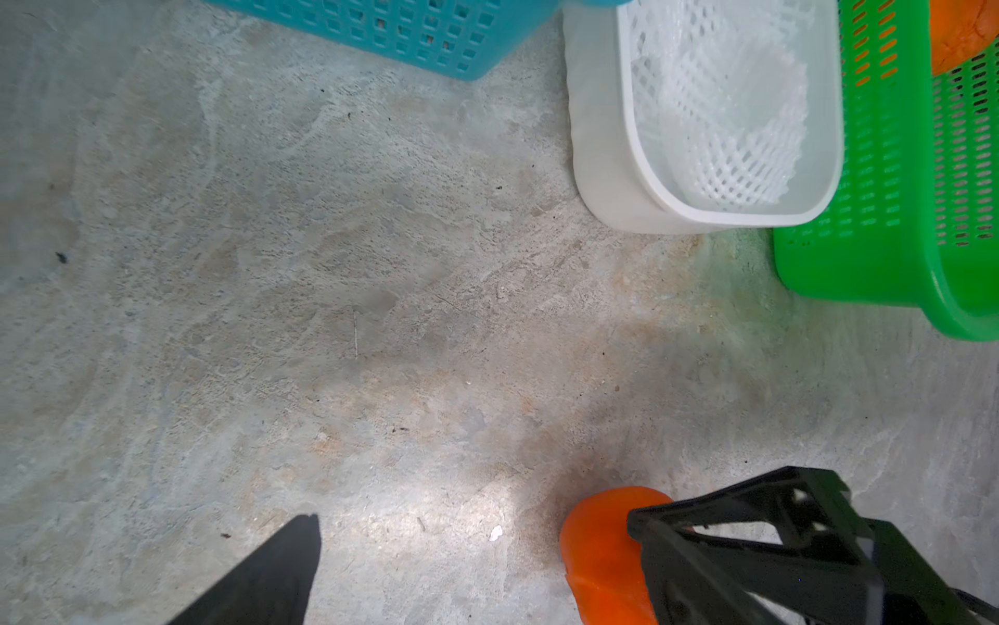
Question: Measured horizontally, which side edge of the photo is a shorter distance from the green basket located at column 900, row 244: right or left?
Answer: right

Question: Compared with the spot now at the image centre, does the green basket located at column 900, row 244 slip out of the picture earlier or later when the camera turns right?
Answer: later

Question: On which side of the orange located at column 601, row 554, right or left as the camera sees it, should a brace go so it doesn't tip when the gripper pushes it sideways?
Answer: right

